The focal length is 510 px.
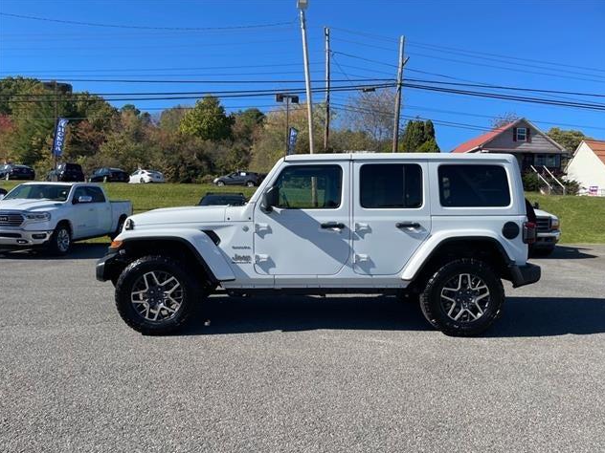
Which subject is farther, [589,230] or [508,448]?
[589,230]

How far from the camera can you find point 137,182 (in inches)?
1789

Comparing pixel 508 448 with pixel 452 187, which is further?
pixel 452 187

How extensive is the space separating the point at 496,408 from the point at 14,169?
5085 centimetres

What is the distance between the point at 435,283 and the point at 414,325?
820 millimetres

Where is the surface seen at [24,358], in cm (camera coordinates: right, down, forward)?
(-263, 125, 479)

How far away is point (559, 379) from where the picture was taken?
4332mm

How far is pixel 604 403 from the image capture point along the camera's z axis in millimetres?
3863

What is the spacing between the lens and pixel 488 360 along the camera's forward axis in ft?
15.7

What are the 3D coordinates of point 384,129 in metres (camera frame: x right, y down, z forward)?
(8.48, -10.08, 52.44)

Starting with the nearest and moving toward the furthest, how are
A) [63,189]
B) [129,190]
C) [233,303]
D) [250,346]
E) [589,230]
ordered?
1. [250,346]
2. [233,303]
3. [63,189]
4. [589,230]
5. [129,190]

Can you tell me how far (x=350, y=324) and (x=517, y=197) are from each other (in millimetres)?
2393

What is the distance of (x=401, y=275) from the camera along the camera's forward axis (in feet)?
18.3

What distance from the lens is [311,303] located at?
283 inches

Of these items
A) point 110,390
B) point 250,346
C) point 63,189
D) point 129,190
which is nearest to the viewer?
point 110,390

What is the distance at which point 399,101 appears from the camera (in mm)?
26485

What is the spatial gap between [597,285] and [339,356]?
6366mm

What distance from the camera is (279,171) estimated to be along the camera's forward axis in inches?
221

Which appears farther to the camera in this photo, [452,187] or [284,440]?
[452,187]

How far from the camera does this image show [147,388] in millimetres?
4082

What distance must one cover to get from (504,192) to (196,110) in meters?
72.2

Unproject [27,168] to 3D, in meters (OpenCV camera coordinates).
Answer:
(-25.70, -5.41, 47.22)

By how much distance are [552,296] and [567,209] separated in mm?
19620
